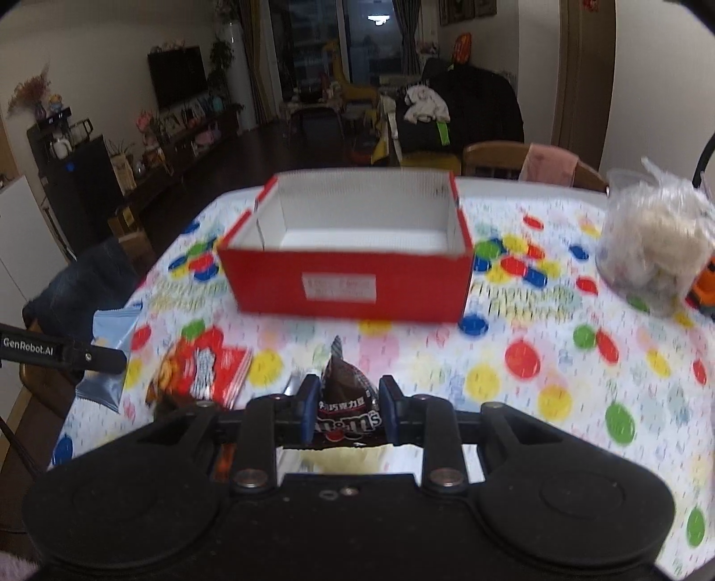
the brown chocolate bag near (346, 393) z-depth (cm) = 13.0
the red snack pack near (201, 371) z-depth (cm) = 33.3
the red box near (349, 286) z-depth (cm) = 36.2
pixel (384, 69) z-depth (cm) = 387.8
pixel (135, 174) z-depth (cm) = 230.7
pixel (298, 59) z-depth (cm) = 384.8
